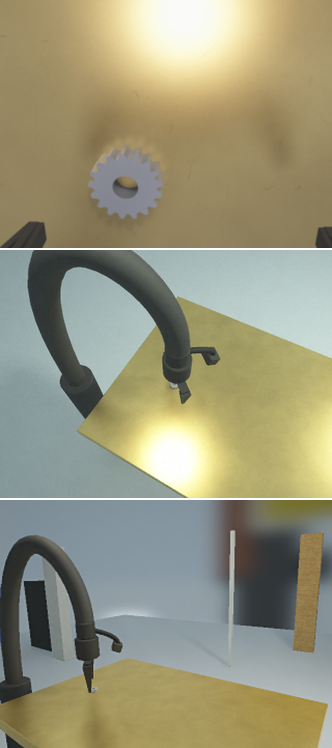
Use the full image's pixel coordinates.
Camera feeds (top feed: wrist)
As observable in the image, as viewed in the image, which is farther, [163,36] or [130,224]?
[130,224]

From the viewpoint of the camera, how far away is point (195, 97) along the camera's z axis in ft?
0.43

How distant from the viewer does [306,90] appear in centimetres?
12.8

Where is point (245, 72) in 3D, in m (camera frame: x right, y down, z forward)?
(0.028, -0.018, 0.127)

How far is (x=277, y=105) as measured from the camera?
13.0 centimetres

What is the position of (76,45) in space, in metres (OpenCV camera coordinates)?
(-0.031, -0.028, 0.128)

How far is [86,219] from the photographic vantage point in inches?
6.09

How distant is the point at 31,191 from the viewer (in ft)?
0.50

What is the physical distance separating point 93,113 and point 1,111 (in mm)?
35

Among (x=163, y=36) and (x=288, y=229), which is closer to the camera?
(x=163, y=36)

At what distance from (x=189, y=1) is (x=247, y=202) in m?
0.08

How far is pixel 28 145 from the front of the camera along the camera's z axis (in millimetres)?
144

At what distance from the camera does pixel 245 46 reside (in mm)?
124

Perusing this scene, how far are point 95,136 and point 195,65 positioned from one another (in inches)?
1.85

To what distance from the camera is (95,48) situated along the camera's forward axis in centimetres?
12.8
